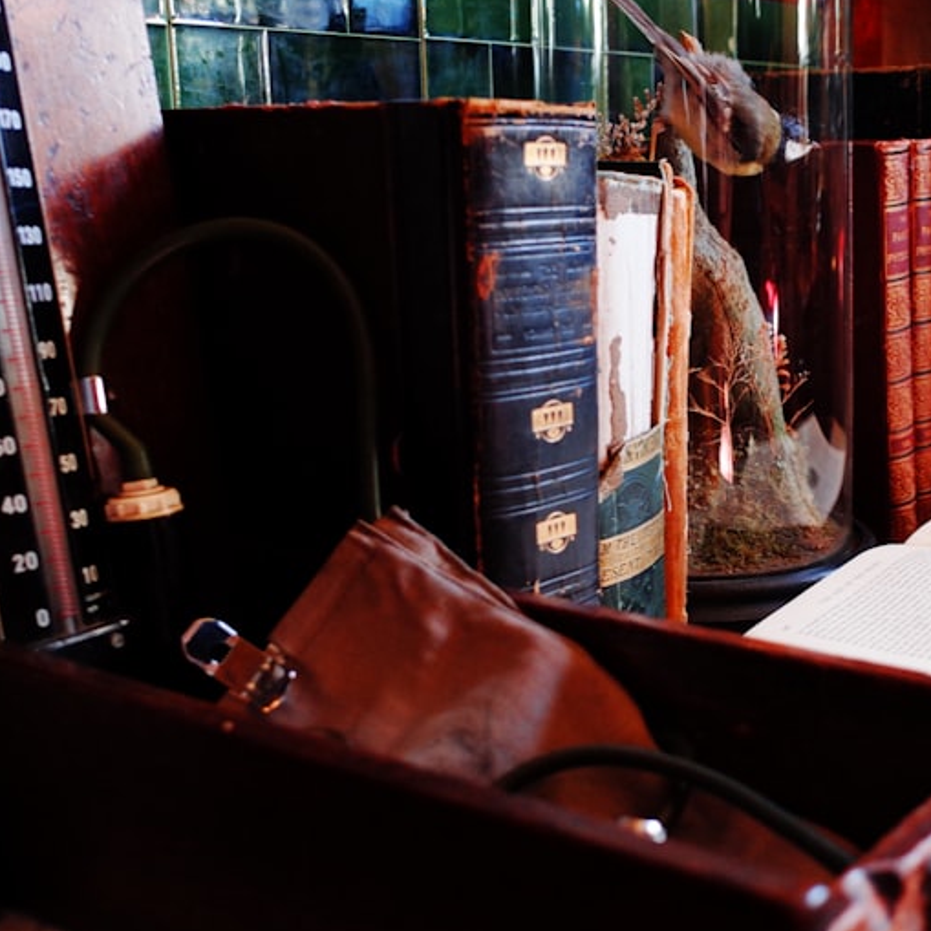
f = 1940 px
> Actual length of the metal buckle at 240,664, please. Answer in inches. Digits only.
1.3
> Report the depth value at the metal buckle at 240,664. Answer in inches. Digits only.
21.2
